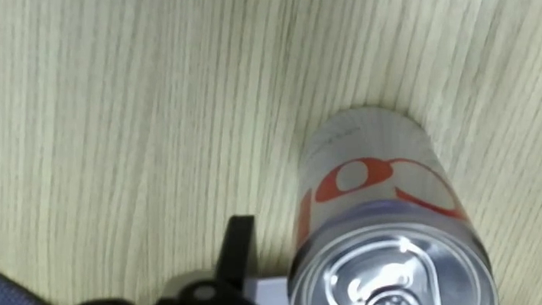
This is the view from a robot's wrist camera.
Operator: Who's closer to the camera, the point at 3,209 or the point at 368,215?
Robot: Of the point at 3,209 and the point at 368,215, the lower depth value goes to the point at 368,215.
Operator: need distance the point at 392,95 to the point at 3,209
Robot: From the point at 392,95 to the point at 3,209 it is 18.8 centimeters.
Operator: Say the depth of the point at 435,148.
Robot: The estimated depth of the point at 435,148 from the camera is 24.3 centimeters.
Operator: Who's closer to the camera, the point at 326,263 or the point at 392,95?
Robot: Between the point at 326,263 and the point at 392,95, the one closer to the camera is the point at 326,263.
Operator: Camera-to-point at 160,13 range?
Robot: The distance from the camera to the point at 160,13 is 23.4 centimeters.
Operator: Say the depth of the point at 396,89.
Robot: Relative to the camera, the point at 396,89 sits at a depth of 23.6 centimeters.
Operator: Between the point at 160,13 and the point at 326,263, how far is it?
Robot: distance from the point at 326,263 to the point at 160,13 is roughly 13.7 centimeters
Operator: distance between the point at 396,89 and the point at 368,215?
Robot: The point at 396,89 and the point at 368,215 are 10.3 centimeters apart.
